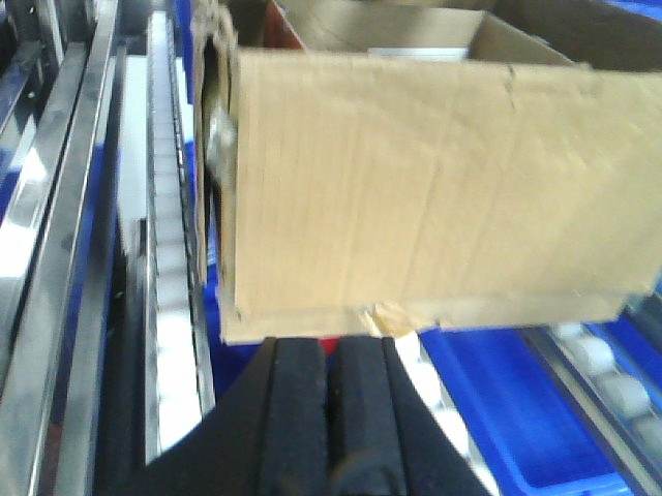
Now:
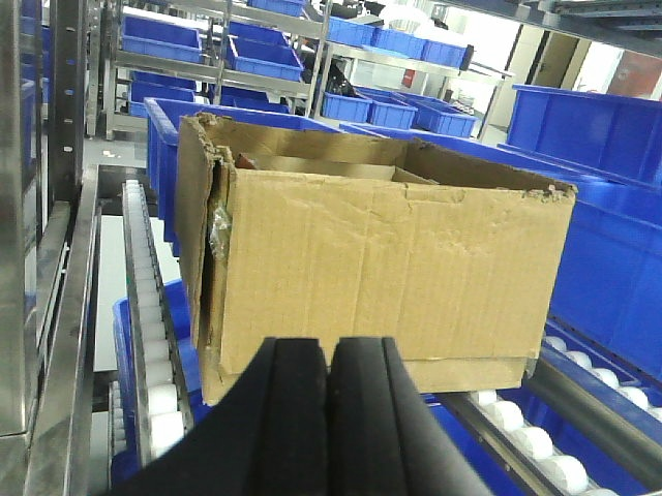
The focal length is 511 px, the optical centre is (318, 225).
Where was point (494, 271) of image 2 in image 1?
[620, 190]
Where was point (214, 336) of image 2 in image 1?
[227, 272]
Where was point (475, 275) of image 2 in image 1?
[591, 196]
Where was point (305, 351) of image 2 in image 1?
on the gripper
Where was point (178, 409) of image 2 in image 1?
[190, 348]
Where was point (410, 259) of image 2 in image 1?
[501, 179]
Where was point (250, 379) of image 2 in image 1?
on the gripper
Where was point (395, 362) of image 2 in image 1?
on the gripper
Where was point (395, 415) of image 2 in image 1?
on the gripper
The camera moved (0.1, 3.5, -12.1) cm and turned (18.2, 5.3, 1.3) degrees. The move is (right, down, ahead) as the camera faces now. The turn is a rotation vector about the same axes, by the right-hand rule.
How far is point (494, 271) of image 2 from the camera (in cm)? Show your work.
Same point in image 1: (620, 190)
Lens distortion: small
Without the rotation = (620, 190) rotated by (-18.2, -5.3, -1.3) degrees = (567, 347)
Disparity in y = 347 − 271 = 76 px
Pixels from centre = 347 − 225 = 122 px
Depth = (focal length × move down − pixels from centre × move ahead) / disparity = (511 × 3.5 − 122 × (-12.1)) / 76 = (1788.5 − (-1476.2)) / 76 = 3264.7 / 76 = 43.0 cm
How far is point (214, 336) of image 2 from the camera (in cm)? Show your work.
Same point in image 1: (227, 272)
Lens distortion: small
Without the rotation = (227, 272) rotated by (-18.2, -5.3, -1.3) degrees = (170, 453)
Disparity in y = 453 − 336 = 117 px
Pixels from centre = 453 − 225 = 228 px
Depth = (focal length × move down − pixels from centre × move ahead) / disparity = (511 × 3.5 − 228 × (-12.1)) / 117 = (1788.5 − (-2758.8)) / 117 = 4547.3 / 117 = 38.9 cm
